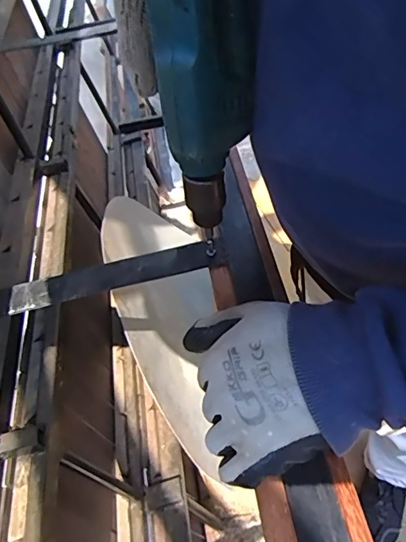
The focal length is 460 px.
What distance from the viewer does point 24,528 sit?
1.733 feet

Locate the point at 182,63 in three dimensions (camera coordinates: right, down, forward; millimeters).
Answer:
(-11, -123, 286)

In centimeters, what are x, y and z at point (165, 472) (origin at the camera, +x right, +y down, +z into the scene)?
(-6.9, 38.3, 85.9)

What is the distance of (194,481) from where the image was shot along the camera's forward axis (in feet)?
3.56

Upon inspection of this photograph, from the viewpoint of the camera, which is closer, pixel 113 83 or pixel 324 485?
pixel 324 485

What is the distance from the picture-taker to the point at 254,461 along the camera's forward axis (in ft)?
0.85

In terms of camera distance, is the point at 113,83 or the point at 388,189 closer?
the point at 388,189

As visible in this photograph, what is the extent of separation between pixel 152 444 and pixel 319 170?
768mm

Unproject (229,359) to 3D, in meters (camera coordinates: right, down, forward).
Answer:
(0.017, 0.055, 0.281)

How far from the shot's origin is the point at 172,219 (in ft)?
5.97

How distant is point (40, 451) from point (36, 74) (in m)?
1.02

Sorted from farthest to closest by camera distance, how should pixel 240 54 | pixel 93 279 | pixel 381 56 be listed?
pixel 93 279 → pixel 240 54 → pixel 381 56

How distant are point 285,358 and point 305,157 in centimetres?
12.1

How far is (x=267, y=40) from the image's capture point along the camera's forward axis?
0.27m

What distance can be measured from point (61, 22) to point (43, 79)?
41.3 cm

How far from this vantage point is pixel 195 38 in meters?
0.28

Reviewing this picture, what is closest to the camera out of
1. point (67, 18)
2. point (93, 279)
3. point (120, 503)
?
point (93, 279)

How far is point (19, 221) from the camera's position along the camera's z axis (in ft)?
2.76

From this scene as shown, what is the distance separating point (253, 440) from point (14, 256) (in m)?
0.63

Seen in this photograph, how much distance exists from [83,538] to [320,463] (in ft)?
2.03

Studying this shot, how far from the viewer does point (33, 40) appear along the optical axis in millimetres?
1270

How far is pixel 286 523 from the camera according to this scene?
249mm
